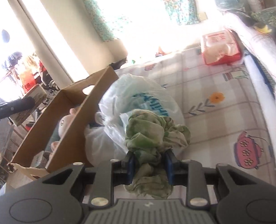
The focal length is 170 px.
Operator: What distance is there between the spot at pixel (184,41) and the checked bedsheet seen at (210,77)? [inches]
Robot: About 61.2 inches
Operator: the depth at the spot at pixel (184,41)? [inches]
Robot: About 70.3 inches
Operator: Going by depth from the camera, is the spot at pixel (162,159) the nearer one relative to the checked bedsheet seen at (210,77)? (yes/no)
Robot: Yes
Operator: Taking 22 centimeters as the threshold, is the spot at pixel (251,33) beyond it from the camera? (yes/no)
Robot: Yes
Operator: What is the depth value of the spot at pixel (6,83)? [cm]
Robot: About 236.2 centimeters
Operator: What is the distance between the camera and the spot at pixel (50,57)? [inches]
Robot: About 71.7 inches
